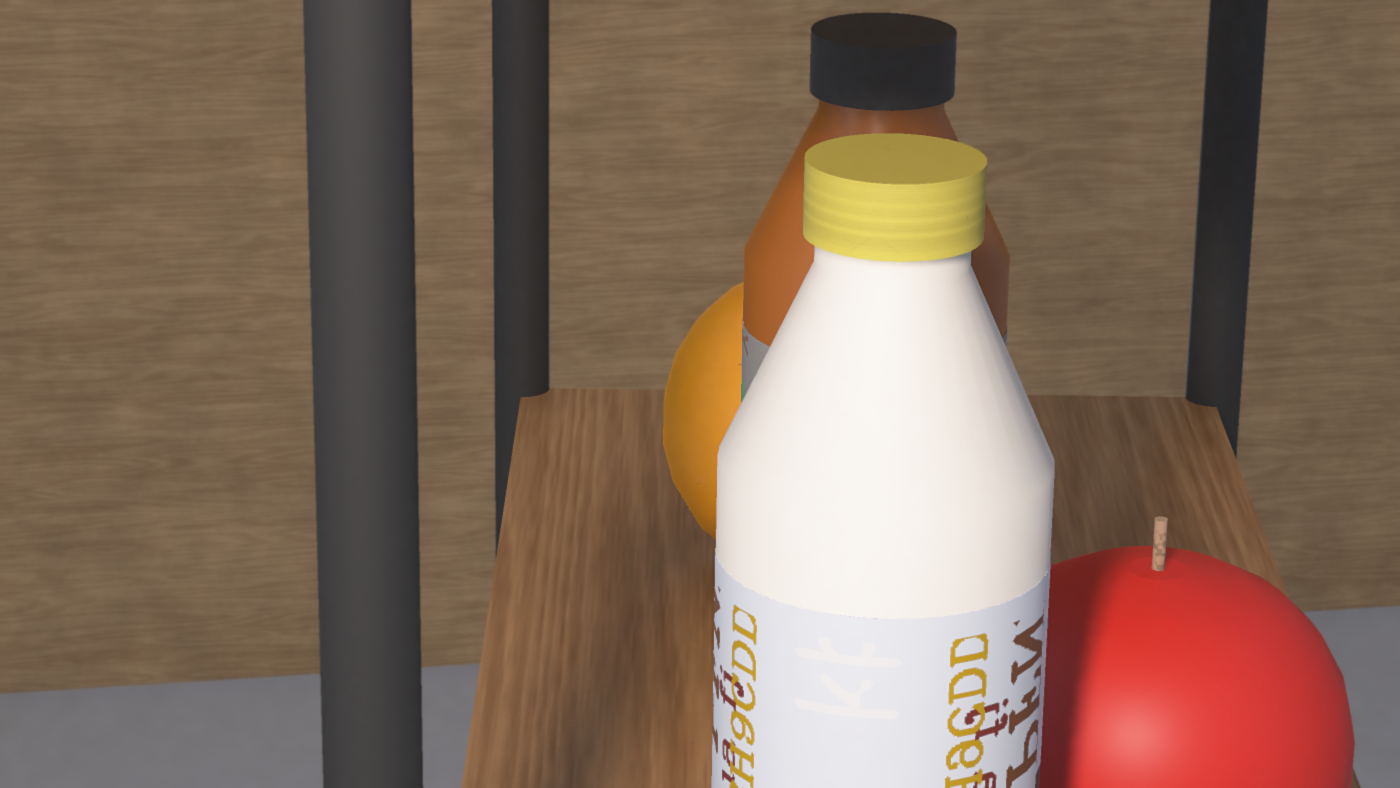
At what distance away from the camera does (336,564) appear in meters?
0.527

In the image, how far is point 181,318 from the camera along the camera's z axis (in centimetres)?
339.6

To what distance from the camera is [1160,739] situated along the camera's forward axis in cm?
65.4

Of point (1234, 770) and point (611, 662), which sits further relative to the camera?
point (611, 662)

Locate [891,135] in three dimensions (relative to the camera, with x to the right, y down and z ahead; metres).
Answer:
(0.032, -0.043, 0.596)

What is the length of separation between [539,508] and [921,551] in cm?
33.3

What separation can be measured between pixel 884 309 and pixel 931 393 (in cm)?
1.6

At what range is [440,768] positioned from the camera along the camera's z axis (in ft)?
10.991

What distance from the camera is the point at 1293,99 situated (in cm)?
352.5

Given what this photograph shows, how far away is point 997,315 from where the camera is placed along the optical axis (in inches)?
29.05

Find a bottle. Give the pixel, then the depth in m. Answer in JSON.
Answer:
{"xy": [884, 503], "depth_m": 0.575}

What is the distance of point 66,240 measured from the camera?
334.9 centimetres

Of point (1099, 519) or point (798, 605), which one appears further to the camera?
point (1099, 519)

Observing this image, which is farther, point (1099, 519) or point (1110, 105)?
point (1110, 105)

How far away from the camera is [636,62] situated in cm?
339.0

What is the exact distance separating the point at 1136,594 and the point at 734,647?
105 millimetres

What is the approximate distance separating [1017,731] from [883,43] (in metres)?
0.176

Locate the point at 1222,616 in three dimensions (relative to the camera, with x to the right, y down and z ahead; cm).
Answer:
(9.8, 4.2, 66.7)
